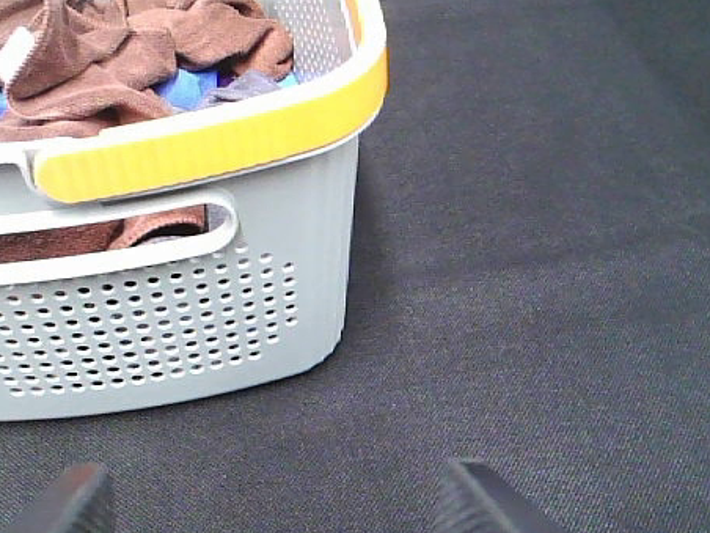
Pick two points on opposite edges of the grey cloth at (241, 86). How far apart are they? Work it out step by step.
True size: about 4.8 cm
Edge pixels: (203, 98), (271, 78)
Size in pixels = sqrt((271 - 203)^2 + (98 - 78)^2) = 71 px
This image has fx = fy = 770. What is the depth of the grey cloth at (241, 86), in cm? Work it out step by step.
Distance from the camera = focal length * true size / size in pixels = 770 * 4.8 / 71 = 52.1 cm
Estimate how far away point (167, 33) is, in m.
0.520
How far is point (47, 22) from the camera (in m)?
0.414
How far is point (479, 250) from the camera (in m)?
0.487
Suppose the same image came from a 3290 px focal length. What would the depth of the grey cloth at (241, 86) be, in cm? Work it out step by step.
Distance from the camera = focal length * true size / size in pixels = 3290 * 4.8 / 71 = 222.4 cm
